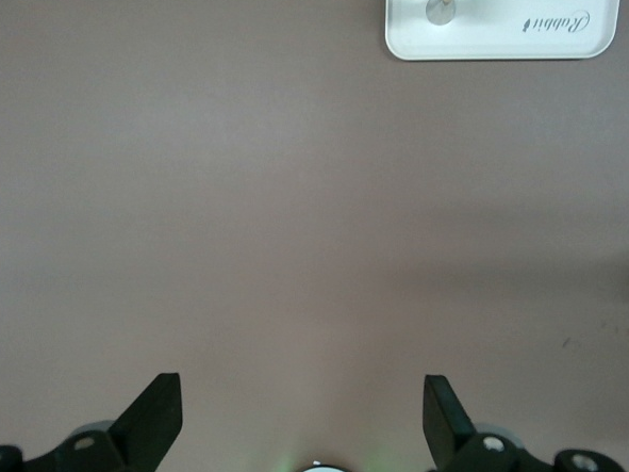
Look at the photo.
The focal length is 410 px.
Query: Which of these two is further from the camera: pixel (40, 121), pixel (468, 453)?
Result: pixel (40, 121)
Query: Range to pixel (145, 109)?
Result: 64.1 cm
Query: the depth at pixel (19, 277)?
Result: 71.6 cm
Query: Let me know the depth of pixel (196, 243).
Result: 67.2 cm
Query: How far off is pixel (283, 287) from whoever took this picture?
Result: 67.0 cm
